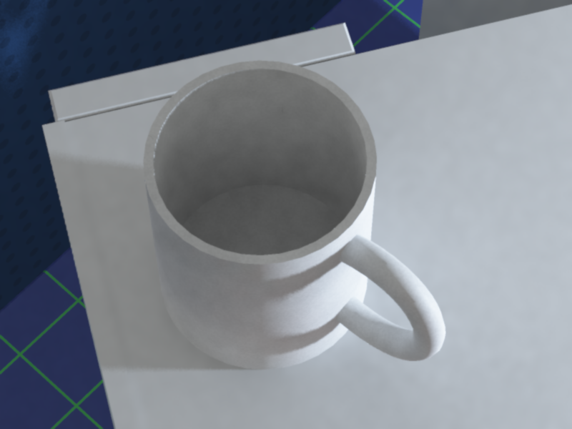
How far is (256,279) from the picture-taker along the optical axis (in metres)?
0.55

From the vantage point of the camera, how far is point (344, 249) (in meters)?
0.56

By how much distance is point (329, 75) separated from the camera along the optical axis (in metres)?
0.67

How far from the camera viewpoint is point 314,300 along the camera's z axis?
1.893ft

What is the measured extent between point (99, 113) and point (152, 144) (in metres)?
0.10

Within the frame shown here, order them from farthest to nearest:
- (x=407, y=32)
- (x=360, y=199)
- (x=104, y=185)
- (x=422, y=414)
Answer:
(x=407, y=32), (x=104, y=185), (x=422, y=414), (x=360, y=199)

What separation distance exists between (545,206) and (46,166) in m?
0.75

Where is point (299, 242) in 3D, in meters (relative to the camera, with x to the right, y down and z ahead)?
(0.005, 0.010, 0.633)

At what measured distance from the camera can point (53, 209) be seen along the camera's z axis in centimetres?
139.4

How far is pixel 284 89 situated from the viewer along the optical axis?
0.58 meters

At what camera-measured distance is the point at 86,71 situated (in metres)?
1.29

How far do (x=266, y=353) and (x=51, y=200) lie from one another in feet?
2.62

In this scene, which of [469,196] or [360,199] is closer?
[360,199]

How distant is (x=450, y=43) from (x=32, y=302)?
1.475 ft

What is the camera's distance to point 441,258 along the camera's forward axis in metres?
0.63

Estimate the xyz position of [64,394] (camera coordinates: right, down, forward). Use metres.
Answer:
(-0.124, 0.101, 1.032)

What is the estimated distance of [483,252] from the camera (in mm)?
635

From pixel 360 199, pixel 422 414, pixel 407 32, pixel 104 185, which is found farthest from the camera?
pixel 407 32

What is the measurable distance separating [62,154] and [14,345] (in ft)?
1.35

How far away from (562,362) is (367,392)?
0.07 metres

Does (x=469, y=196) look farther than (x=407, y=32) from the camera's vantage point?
No

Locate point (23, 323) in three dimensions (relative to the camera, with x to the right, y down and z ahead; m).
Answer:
(-0.150, 0.062, 1.052)

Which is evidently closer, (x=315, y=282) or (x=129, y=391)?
(x=315, y=282)
